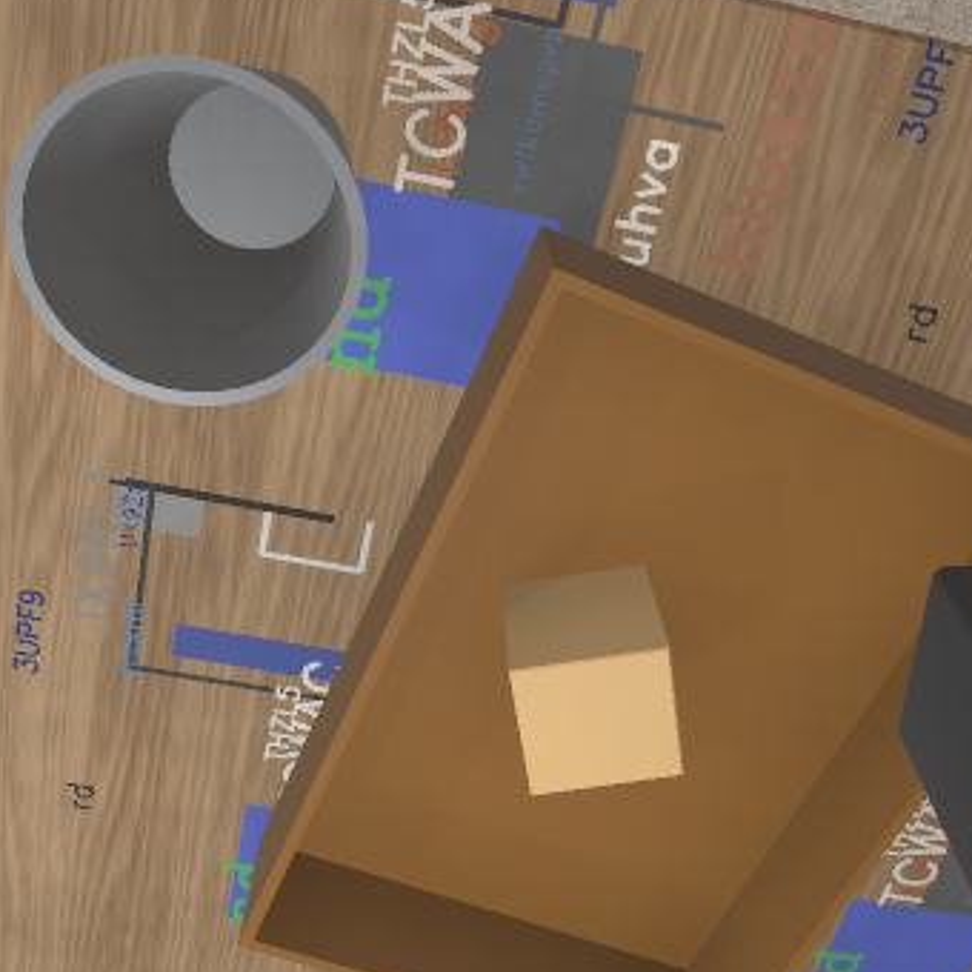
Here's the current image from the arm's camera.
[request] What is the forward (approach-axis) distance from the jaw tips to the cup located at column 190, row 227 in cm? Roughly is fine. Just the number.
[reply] 18
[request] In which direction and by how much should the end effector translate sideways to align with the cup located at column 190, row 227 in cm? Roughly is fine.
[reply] 7 to the left
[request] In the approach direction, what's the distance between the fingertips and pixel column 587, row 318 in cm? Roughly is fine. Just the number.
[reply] 19
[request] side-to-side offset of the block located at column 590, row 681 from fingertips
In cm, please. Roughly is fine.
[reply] 4 to the right
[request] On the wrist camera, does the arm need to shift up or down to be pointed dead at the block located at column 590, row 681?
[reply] down
